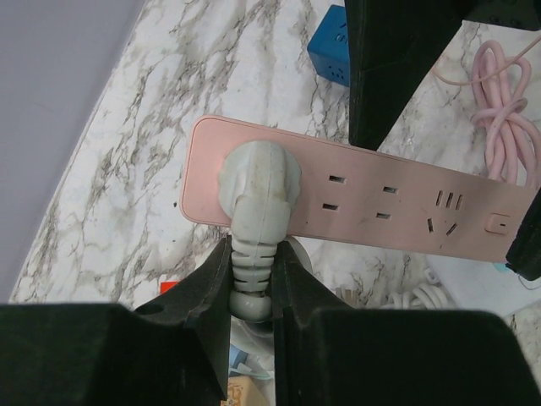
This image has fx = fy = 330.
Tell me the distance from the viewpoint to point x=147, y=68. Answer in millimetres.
531mm.
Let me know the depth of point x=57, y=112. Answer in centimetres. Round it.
52cm.
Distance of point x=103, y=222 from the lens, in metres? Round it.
0.50m.
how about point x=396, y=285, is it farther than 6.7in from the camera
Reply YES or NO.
YES.
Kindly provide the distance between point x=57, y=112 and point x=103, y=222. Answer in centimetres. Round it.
19cm.
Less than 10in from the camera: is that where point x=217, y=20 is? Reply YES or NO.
NO.
